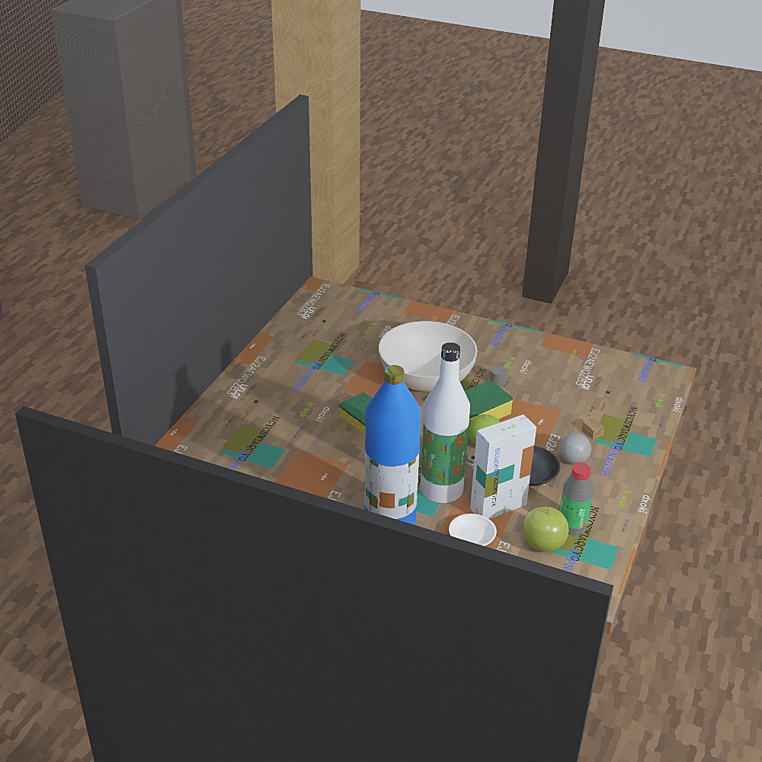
the block at x=593, y=428 depth value: 2.1 m
Distance (the bowl at x=473, y=529, the bottle at x=445, y=432): 0.2 m
range offset the point at x=414, y=328 behind the bowl at x=473, y=529: 0.4 m
